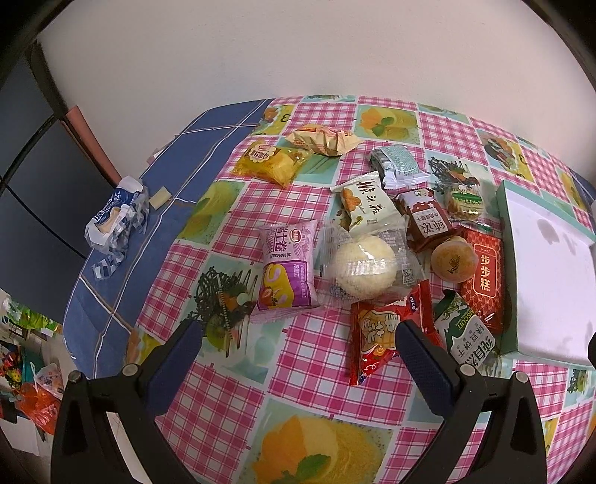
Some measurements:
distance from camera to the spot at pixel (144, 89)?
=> The depth is 51.1 centimetres.
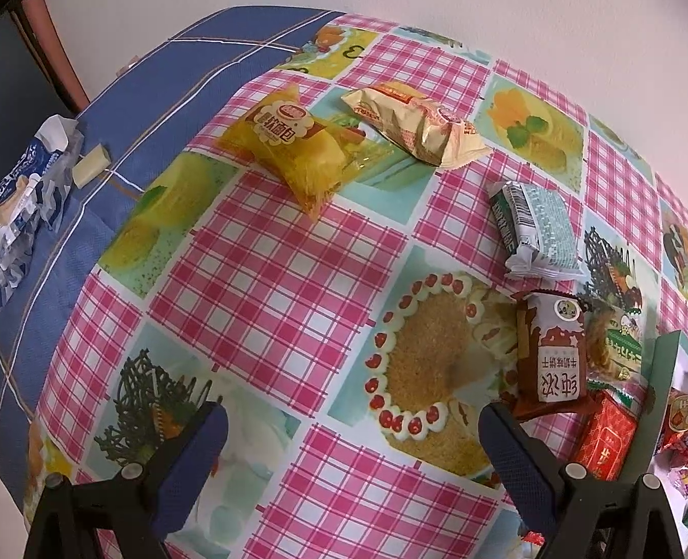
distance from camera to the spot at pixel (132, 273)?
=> The depth is 17.9 centimetres.
